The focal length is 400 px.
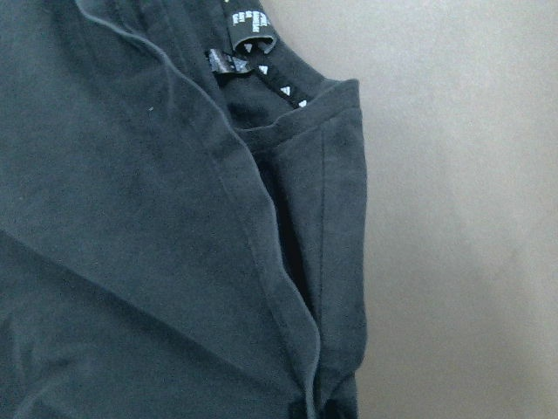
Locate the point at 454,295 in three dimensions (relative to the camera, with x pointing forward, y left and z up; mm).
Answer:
(205, -89, -44)

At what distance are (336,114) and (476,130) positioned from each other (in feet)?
0.257

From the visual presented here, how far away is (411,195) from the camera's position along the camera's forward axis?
216 mm

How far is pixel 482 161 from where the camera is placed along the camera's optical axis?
0.699 ft

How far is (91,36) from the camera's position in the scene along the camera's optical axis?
0.233 m

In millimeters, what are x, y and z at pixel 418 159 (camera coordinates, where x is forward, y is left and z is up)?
(219, -75, 27)

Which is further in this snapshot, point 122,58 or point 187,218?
point 122,58

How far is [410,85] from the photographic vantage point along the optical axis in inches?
8.94

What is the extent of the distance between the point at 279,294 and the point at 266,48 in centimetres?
13.8

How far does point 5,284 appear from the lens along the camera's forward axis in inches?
8.14

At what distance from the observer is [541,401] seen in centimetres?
19.0

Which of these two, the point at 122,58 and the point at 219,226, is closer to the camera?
the point at 219,226

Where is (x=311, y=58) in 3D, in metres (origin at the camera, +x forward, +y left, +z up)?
(0.239, -0.019, 0.088)

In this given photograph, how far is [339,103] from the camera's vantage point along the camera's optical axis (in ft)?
0.676

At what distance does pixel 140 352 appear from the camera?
0.637ft

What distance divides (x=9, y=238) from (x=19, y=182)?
3.0 cm

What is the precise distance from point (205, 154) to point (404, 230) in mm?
113

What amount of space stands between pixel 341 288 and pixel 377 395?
5.8 cm

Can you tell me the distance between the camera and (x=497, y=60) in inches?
8.70

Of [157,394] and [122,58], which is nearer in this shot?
[157,394]
